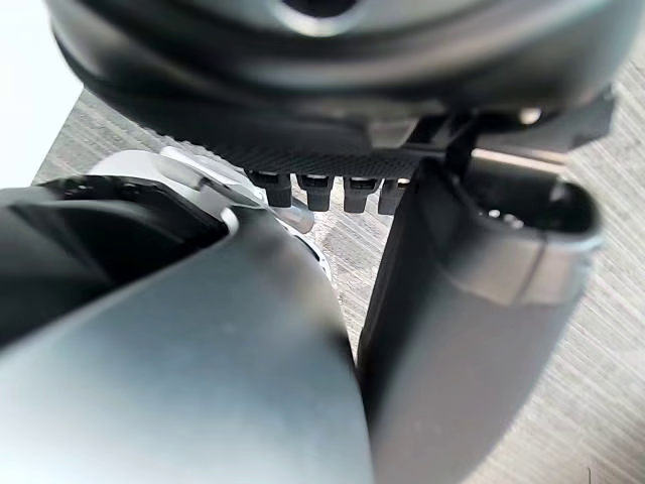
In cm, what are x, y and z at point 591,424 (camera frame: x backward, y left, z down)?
(-86.0, -73.7, 48.2)

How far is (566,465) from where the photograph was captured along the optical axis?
89.2 cm

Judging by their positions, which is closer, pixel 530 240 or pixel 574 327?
pixel 530 240

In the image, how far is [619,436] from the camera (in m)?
0.89

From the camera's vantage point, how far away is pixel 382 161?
2.56 inches

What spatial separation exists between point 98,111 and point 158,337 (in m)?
0.70

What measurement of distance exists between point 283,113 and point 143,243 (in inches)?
1.87

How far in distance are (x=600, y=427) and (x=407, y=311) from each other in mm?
1212

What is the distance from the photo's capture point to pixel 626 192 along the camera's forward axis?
0.69 m

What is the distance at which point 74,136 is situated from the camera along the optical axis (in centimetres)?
55.6

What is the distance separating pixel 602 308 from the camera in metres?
0.77

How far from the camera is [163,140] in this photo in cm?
57.7

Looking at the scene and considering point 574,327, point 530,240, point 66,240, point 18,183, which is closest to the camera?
point 530,240

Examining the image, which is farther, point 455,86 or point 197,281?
point 197,281

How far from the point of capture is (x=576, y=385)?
32.24 inches

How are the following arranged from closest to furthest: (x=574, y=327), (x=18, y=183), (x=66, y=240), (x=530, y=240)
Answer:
1. (x=530, y=240)
2. (x=66, y=240)
3. (x=18, y=183)
4. (x=574, y=327)

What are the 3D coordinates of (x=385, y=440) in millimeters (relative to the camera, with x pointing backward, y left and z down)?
(-69, -11, 42)

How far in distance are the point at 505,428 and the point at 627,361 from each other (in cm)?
110.3

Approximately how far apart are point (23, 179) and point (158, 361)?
0.71m

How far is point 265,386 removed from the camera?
0.191ft

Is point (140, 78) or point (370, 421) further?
point (370, 421)

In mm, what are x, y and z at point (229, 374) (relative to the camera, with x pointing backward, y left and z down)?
(-55, 19, 22)

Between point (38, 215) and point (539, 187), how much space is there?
0.327 ft
